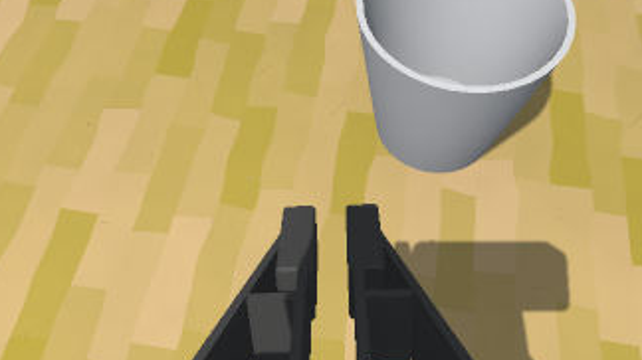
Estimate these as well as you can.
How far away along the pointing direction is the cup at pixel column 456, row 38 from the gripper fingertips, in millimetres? 205 millimetres
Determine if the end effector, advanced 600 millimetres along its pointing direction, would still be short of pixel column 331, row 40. No
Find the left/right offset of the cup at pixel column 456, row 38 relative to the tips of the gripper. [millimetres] Right 66 millimetres
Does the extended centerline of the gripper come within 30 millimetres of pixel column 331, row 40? No
